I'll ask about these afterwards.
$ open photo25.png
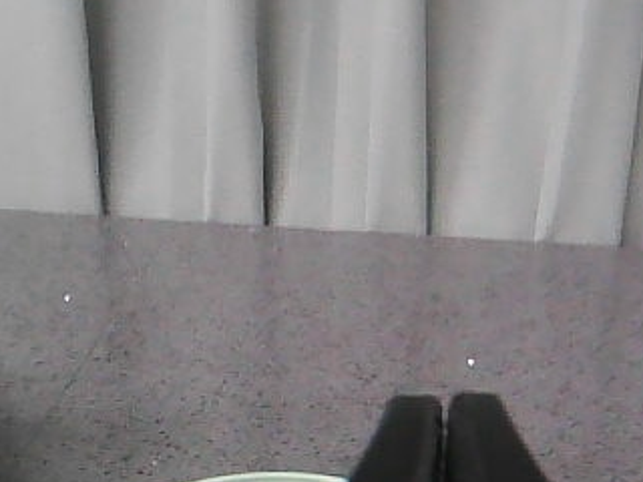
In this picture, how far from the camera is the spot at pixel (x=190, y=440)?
53.3 centimetres
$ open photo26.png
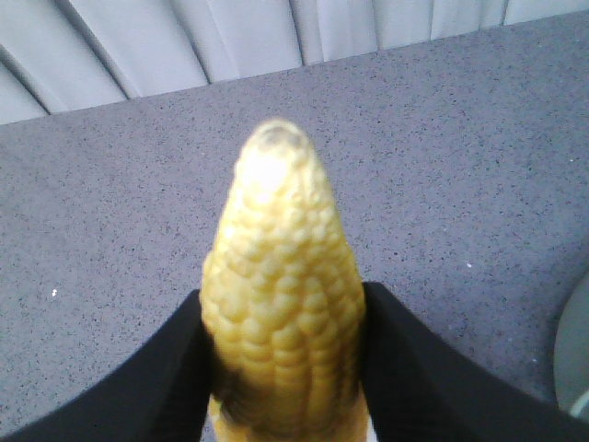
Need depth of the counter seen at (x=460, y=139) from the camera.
48.5 centimetres
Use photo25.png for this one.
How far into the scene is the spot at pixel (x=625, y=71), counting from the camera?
71.6 centimetres
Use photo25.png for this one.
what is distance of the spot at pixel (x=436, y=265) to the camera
73.6 centimetres
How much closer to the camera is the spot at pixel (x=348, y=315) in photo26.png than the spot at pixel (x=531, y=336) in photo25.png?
54.3 centimetres
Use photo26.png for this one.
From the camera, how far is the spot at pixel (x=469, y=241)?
42.6 centimetres
